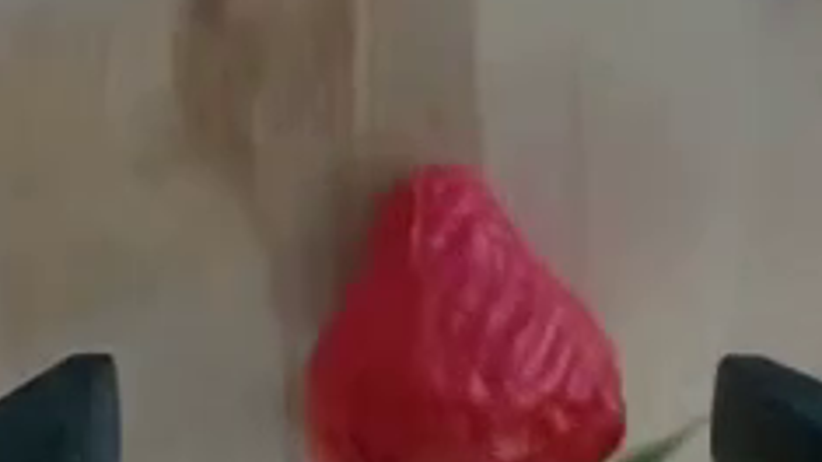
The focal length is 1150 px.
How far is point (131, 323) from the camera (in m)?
0.128
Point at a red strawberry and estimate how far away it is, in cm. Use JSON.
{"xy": [466, 407], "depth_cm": 10.0}
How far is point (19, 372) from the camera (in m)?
0.128
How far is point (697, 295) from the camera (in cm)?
13.5
